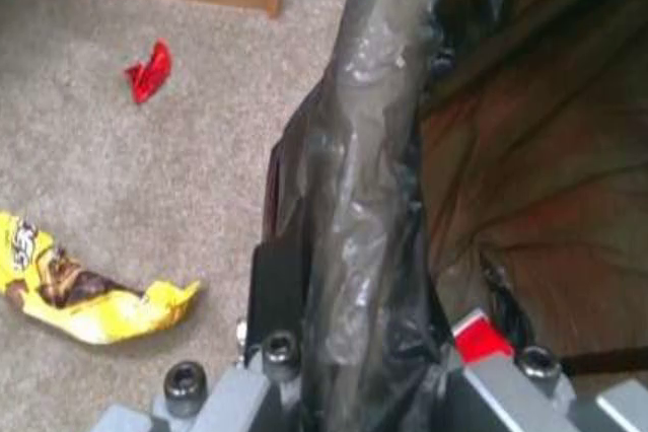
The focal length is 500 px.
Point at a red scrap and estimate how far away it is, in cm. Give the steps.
Pixel: (149, 71)
Endpoints: (130, 90), (170, 54)
Apparent size = sqrt((170 - 130)^2 + (90 - 54)^2) = 54 px
True size ≈ 6.6 cm
Depth = focal length * true size / apparent size = 500 * 6.6 / 54 = 61.1 cm
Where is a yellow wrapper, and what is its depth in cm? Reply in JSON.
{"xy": [72, 284], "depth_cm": 42.4}
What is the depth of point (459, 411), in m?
0.093
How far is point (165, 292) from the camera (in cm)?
41.6
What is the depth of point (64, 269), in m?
0.433
